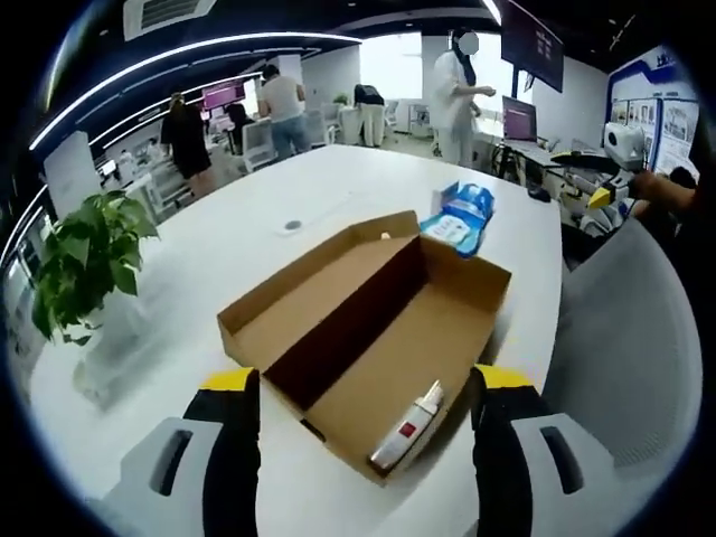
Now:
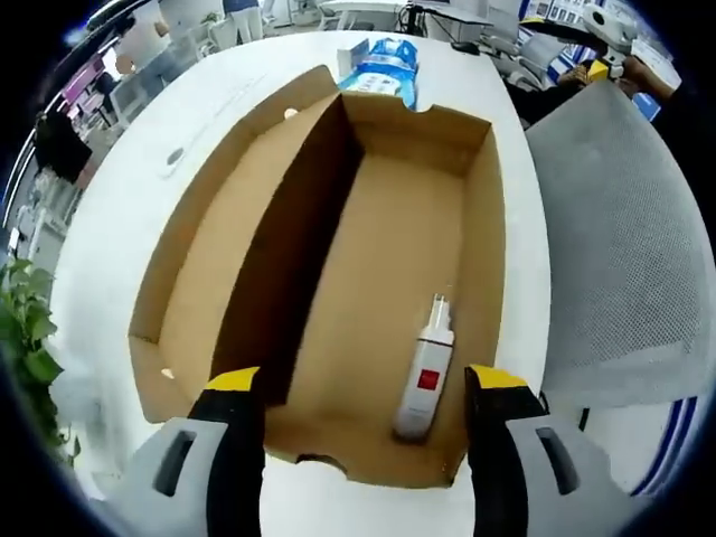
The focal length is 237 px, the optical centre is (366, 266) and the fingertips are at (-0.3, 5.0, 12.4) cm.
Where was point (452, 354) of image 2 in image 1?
[431, 420]
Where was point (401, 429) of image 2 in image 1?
[374, 456]
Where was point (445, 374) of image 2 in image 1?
[422, 431]
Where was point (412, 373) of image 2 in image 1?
[399, 422]
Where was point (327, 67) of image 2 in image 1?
[415, 213]
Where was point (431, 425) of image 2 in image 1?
[399, 460]
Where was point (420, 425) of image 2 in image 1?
[389, 458]
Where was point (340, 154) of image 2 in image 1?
[410, 276]
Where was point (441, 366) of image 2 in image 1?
[420, 425]
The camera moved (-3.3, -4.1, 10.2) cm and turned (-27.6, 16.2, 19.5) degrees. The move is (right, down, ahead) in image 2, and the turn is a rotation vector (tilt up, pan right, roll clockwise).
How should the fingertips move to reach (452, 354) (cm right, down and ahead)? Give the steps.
Same point in image 1: (431, 420)
Lens distortion: too large to triangulate
Depth by eye ~ 16.9 cm
Right of the camera ~ 6.7 cm
Down from the camera ~ 6.9 cm
From the fingertips = (right, down, depth) - fingertips = (6.7, 6.9, 16.9) - (-0.3, 5.0, 12.4) = (7.0, 1.9, 4.5) cm
Between the fingers? no
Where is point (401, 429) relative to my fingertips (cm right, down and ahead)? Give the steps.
Same point in image 1: (374, 456)
Lens distortion: too large to triangulate
Depth by eye ~ 15.0 cm
Right of the camera ~ 2.6 cm
Down from the camera ~ 12.5 cm
From the fingertips = (right, down, depth) - fingertips = (2.6, 12.5, 15.0) - (-0.3, 5.0, 12.4) = (2.9, 7.5, 2.6) cm
Between the fingers? no
